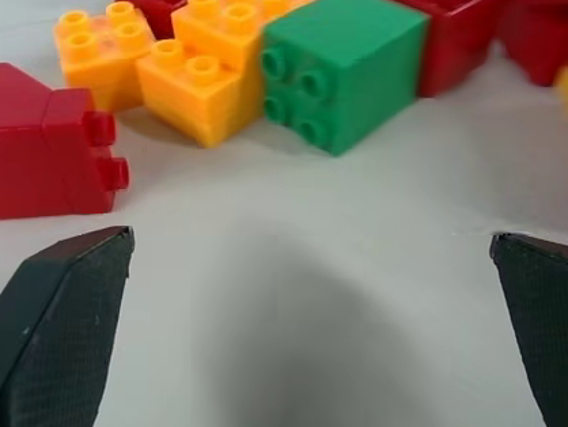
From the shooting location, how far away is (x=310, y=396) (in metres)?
0.119

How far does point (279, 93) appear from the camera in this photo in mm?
172

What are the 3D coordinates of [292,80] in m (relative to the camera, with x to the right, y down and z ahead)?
(0.003, -0.041, 0.164)

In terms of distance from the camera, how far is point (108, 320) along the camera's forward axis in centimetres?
8.7

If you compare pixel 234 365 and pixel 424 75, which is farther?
pixel 424 75

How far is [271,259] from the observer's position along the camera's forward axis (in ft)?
0.481

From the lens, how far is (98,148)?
0.145 metres

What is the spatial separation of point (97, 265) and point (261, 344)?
0.057m

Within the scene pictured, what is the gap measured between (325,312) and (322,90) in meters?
0.063

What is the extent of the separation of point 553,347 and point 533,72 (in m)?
0.139

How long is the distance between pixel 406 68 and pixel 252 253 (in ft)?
0.261

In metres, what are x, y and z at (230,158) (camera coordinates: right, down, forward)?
(-0.017, -0.018, 0.172)

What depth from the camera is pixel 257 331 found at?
13.1 centimetres

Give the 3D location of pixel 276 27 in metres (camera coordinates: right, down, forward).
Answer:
(-0.002, -0.056, 0.160)

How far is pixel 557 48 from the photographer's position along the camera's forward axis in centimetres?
18.0

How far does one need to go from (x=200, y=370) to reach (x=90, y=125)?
0.069 meters

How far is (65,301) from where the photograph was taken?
0.228 feet

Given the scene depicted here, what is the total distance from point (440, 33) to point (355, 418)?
0.119 metres

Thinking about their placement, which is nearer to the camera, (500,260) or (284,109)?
(500,260)

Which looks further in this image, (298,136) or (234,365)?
(298,136)

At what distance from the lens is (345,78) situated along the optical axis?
0.150 metres
